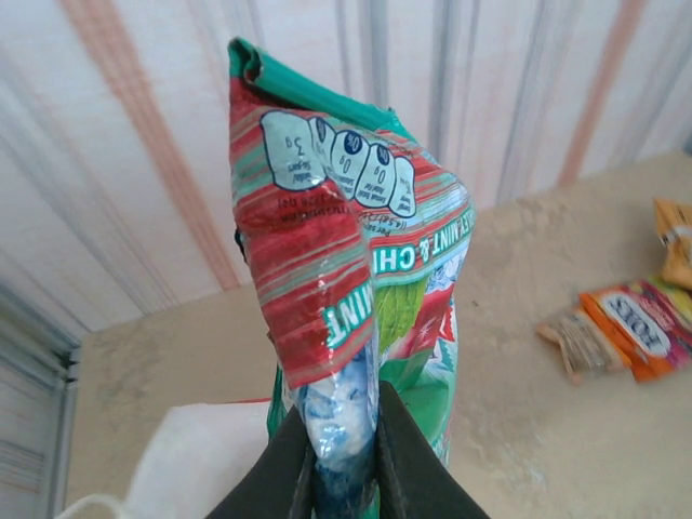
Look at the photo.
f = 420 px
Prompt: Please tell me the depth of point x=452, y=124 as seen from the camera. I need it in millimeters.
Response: Its depth is about 588 millimeters.

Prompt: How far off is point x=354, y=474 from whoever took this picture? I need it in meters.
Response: Roughly 0.067 meters.

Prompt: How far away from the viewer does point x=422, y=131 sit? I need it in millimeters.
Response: I'd estimate 582 millimeters.

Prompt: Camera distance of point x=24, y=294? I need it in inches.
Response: I'd say 22.4 inches.

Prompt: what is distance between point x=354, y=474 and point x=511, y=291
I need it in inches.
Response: I get 24.3 inches.

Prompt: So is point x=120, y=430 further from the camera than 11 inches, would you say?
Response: Yes

